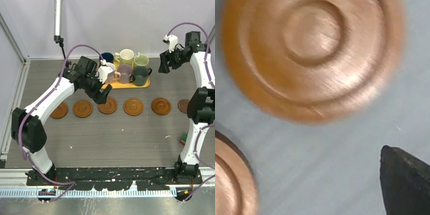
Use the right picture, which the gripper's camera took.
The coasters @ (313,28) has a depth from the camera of 25.0 centimeters.
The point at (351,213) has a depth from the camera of 29.8 centimeters.
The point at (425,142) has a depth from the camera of 29.1 centimeters.
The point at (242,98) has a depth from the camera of 26.2 centimeters.
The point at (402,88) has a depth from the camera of 27.7 centimeters.
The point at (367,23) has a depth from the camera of 25.2 centimeters.
